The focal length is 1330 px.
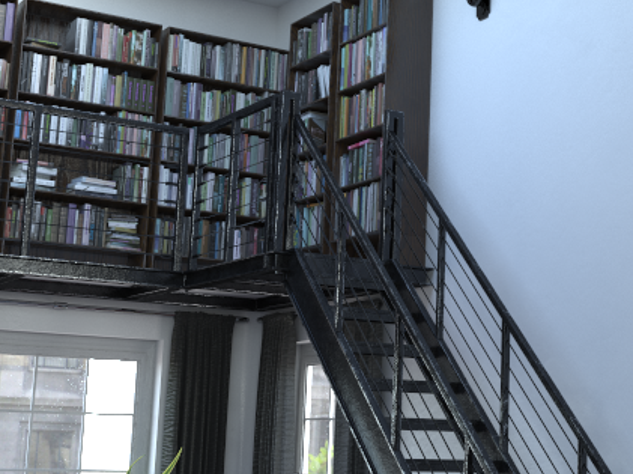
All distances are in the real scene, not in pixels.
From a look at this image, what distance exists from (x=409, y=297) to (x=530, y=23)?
1506 millimetres

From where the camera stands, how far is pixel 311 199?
7.89 metres

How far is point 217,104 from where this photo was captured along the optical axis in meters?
8.65

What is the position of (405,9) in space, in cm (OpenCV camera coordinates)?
(49, -126, 731)

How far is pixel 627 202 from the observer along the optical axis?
18.9 feet

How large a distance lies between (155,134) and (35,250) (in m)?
1.02

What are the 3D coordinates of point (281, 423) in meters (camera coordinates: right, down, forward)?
(-0.20, 1.13, 8.26)

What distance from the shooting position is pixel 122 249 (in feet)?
27.0

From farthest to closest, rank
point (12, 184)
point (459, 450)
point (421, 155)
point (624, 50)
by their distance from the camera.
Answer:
point (12, 184) → point (421, 155) → point (459, 450) → point (624, 50)

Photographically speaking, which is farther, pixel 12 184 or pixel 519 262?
pixel 12 184

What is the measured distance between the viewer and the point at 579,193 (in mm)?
6072

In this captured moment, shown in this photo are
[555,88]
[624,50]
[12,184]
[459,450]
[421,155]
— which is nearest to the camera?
[624,50]

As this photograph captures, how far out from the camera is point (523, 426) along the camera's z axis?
627 cm

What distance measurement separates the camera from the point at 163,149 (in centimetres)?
844

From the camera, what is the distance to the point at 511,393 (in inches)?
251

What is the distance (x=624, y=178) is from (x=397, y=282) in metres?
1.48

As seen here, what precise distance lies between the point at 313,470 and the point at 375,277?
1.92m

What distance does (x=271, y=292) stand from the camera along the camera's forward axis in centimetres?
794

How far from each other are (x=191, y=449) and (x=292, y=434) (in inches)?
26.3

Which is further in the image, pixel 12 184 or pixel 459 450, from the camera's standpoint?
pixel 12 184

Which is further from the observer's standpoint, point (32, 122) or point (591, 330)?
point (32, 122)

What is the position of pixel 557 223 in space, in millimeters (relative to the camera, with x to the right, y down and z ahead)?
(1131, -62, 6202)

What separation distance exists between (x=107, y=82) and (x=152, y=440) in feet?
7.35
